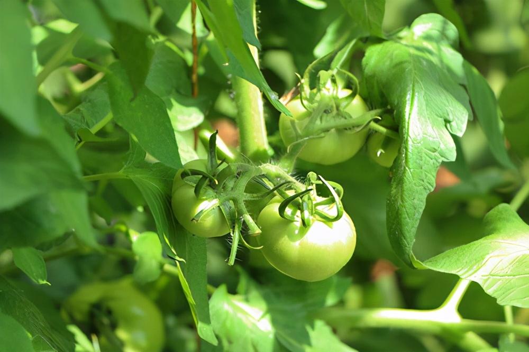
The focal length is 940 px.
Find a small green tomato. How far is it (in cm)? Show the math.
Location: (195, 205)
Edge pixels: (178, 170), (211, 237)
Span in the image = √((211 − 178)² + (237 − 170)²) = 75 px
Physical span ≈ 4.0 cm
Distance from the camera = focal length × physical span / span in the image = 940 × 4.0 / 75 = 50.1 cm
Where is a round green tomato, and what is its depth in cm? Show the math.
Location: (306, 244)
Edge pixels: (257, 236), (352, 253)
Span in the image = √((352 − 257)² + (253 − 236)²) = 97 px
Physical span ≈ 5.2 cm
Distance from the camera = focal length × physical span / span in the image = 940 × 5.2 / 97 = 50.4 cm
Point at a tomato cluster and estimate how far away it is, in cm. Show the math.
Location: (271, 201)
Edge pixels: (200, 236), (393, 131)
Span in the image = √((393 − 200)² + (236 − 131)²) = 220 px
Physical span ≈ 11.9 cm
Distance from the camera = focal length × physical span / span in the image = 940 × 11.9 / 220 = 50.8 cm
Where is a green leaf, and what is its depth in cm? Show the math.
Location: (417, 115)
Edge pixels: (409, 263), (423, 16)
Span in the image = √((423 − 409)² + (263 − 16)²) = 247 px
Physical span ≈ 14.5 cm
Distance from the camera = focal length × physical span / span in the image = 940 × 14.5 / 247 = 55.2 cm
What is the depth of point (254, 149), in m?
0.596
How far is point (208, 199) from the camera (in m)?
0.502
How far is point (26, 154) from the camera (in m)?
0.376
